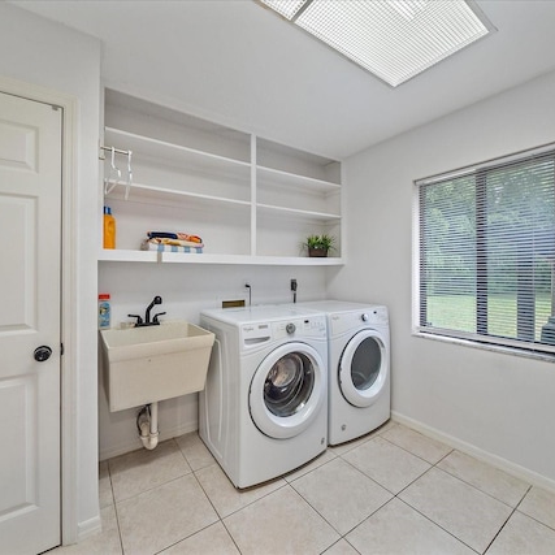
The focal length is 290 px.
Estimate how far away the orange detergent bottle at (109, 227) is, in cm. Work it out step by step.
Endpoints: (109, 206), (109, 249)
True size ~ 26.9 cm
Apparent size = 249 - 206 = 43 px
Distance = focal length * true size / apparent size = 290 * 26.9 / 43 = 181.4 cm
